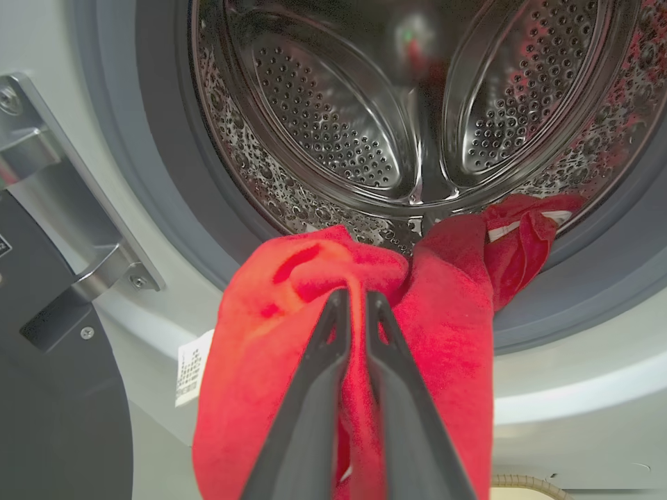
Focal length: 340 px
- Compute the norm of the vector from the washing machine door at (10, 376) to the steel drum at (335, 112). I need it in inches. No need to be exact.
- 19 in
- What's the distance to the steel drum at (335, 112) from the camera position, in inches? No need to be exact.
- 21 in
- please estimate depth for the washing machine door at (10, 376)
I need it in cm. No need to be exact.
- 17 cm
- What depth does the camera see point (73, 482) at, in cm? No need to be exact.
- 19 cm
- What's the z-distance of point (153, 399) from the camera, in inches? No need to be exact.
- 15 in
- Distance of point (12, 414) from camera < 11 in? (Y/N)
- Y
